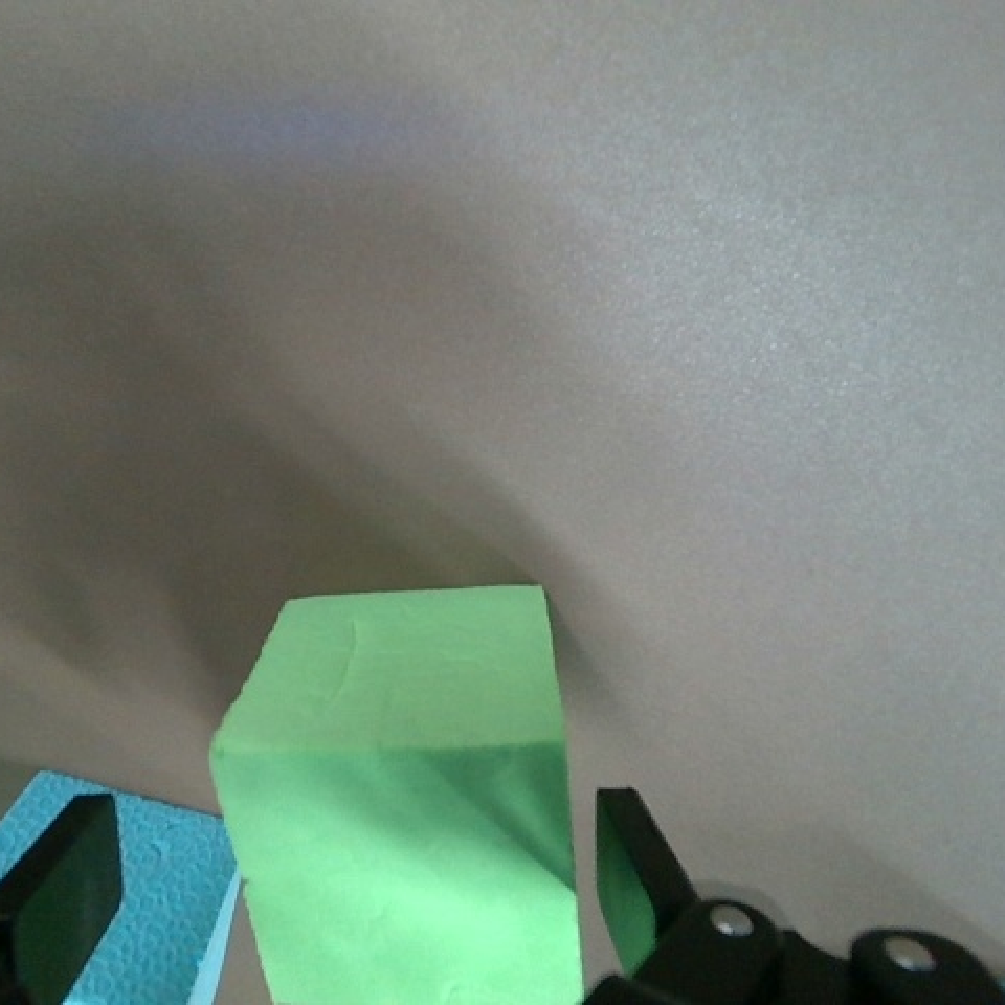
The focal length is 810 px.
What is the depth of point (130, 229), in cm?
16.2
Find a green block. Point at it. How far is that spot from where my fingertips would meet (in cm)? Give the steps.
Where the fingertips would meet: pixel (360, 801), depth ≈ 16.4 cm
Green block: pixel (392, 738), depth ≈ 12.5 cm
Ahead = object depth − fingertip depth = 12.5 − 16.4 = -3.9 cm
Right of the fingertips ≈ 0.8 cm
Down from the fingertips ≈ -2.4 cm
Straight-line distance = √(ahead² + right² + down²) = √((-3.9)² + 0.8² + (-2.4)²) = 4.6 cm
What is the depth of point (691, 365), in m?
0.160
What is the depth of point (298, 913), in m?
0.133
